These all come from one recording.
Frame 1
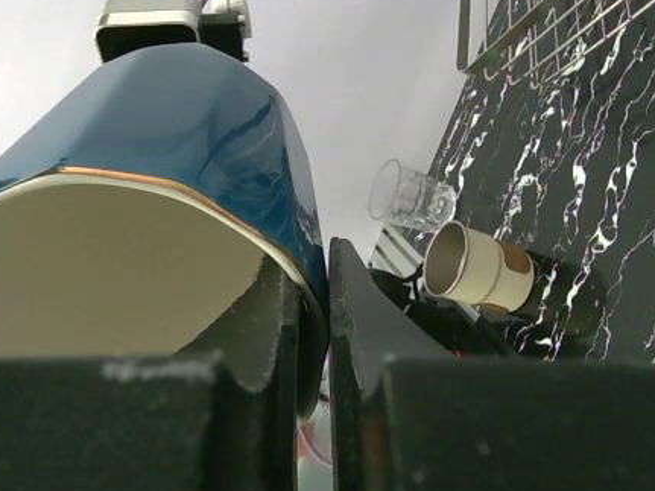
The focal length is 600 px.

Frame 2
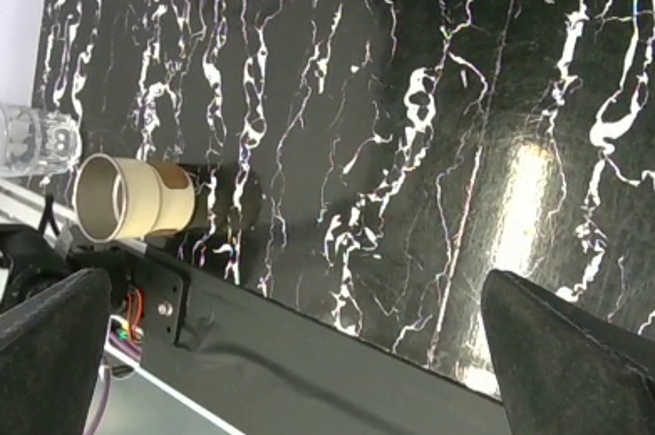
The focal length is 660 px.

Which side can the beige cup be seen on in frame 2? Left
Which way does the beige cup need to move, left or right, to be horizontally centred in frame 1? Left
